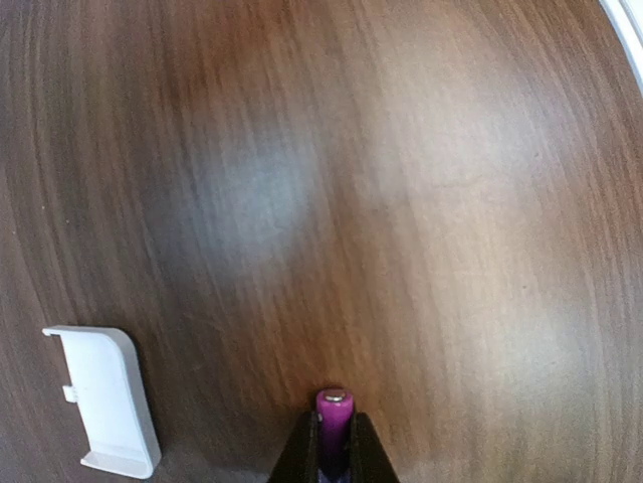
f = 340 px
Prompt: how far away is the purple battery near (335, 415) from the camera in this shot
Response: 8.7 centimeters

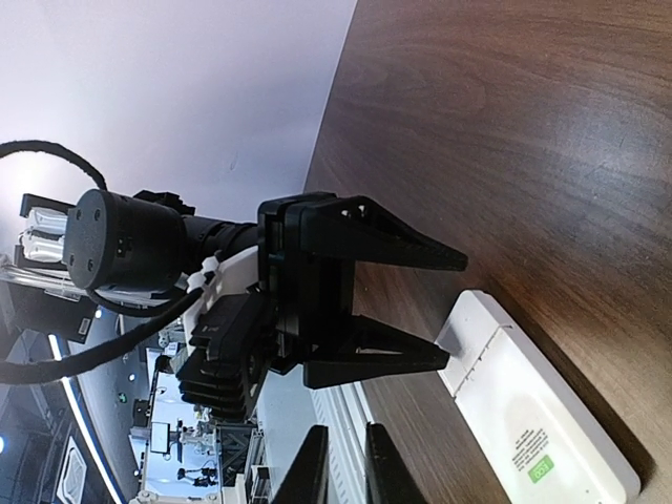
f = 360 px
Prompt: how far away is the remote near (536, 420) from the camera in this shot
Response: 12.5 centimeters

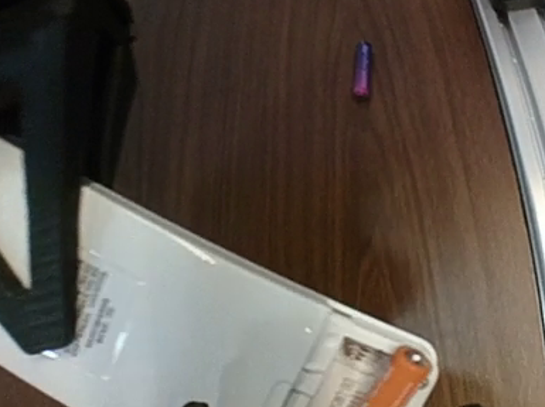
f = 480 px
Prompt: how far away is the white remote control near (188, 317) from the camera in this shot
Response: 10.8 centimeters

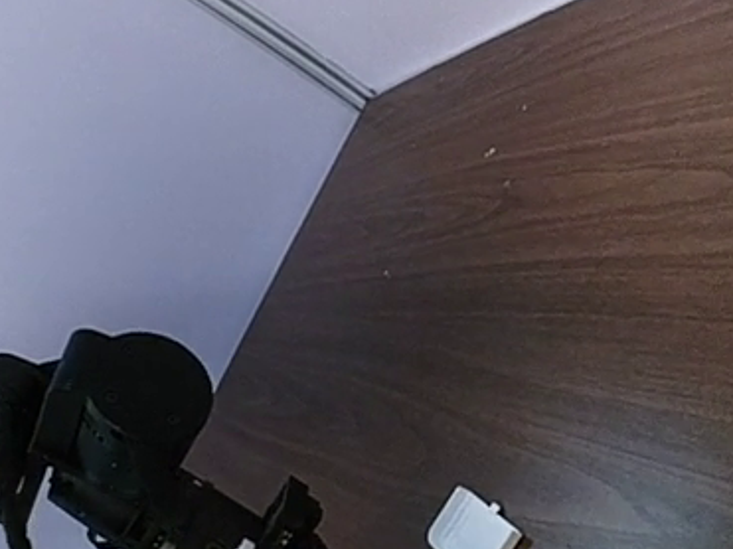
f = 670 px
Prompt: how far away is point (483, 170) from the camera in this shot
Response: 55.3 centimeters

